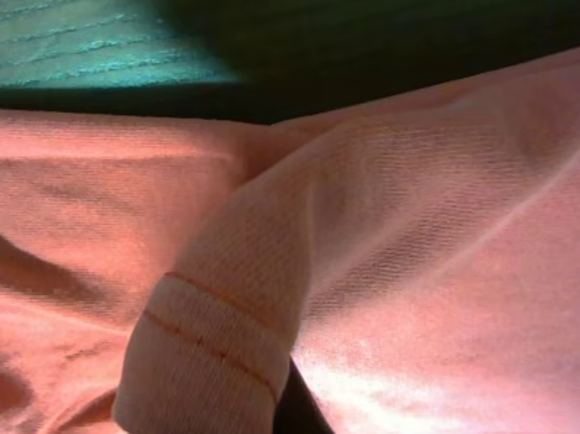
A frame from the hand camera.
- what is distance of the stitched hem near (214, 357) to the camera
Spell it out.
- Eight centimetres.
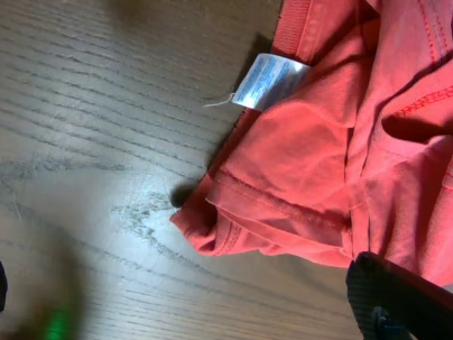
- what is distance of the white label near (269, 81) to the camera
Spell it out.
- Twenty centimetres.
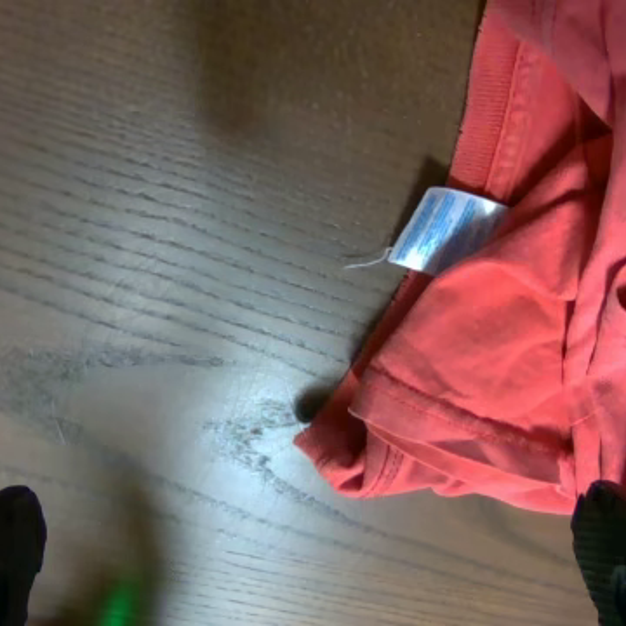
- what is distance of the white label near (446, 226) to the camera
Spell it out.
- Twenty centimetres.
